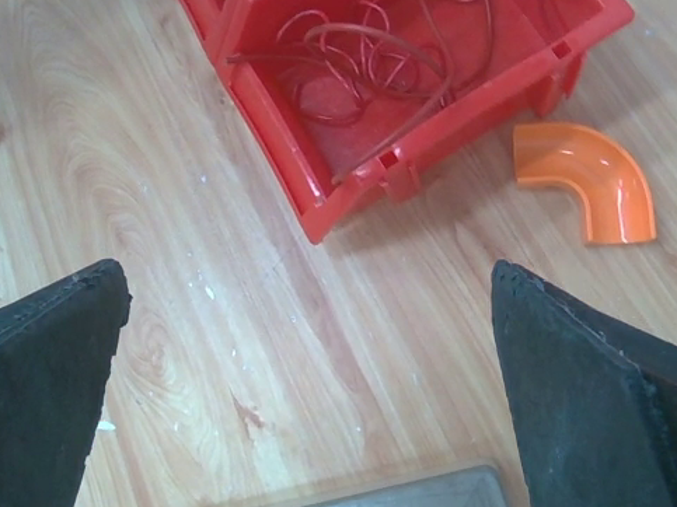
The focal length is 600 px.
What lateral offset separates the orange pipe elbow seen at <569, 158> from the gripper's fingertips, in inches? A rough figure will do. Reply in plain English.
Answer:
Measured sideways from the fingers, the position of the orange pipe elbow seen at <569, 158> is 5 in to the right.
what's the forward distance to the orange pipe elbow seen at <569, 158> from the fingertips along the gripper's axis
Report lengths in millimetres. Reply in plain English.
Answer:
In the pointing direction, the distance still to close between the jaws and the orange pipe elbow seen at <569, 158> is 137 mm.
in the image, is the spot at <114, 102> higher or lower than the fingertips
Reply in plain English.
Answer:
In the image, the spot at <114, 102> appears higher than the fingertips.
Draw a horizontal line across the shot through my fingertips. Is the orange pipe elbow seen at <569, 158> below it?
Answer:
No.
